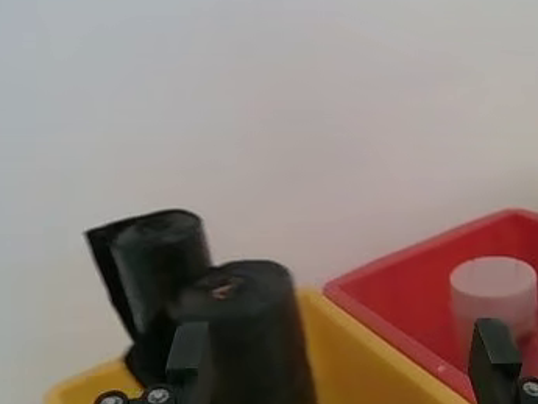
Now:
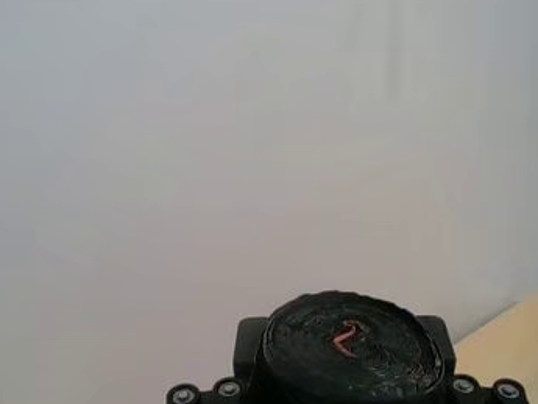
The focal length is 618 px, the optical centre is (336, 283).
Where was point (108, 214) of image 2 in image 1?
out of view
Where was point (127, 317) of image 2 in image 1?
[306, 93]
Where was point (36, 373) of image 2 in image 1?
[233, 134]
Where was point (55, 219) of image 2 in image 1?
out of view
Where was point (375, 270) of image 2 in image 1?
out of view
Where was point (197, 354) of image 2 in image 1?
[370, 137]
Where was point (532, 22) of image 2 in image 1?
out of view
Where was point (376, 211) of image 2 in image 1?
out of view
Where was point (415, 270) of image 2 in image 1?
out of view
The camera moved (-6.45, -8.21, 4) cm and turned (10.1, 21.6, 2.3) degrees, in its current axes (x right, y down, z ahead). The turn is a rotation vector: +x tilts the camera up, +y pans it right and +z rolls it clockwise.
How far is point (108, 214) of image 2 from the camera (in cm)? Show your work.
Match in image 1: out of view, so can't triangulate
Depth by eye ~ 38.9 cm
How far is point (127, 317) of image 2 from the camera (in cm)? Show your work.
Match in image 1: (306, 93)
Lens distortion: small
With the camera's turn undone = (306, 93) rotated by (-10.1, -21.6, -2.3) degrees = (56, 202)
Parallax in y = 202 - 317 = -115 px
Pixels from centre = 202 - 283 = -81 px
Depth = (focal length * move down - pixels from centre * move ahead) / parallax = (618 * (-8.21) - (-81) * 4) / (-115) = (-5073.78 - (-324)) / (-115) = -4749.78 / (-115) = 41.3 cm
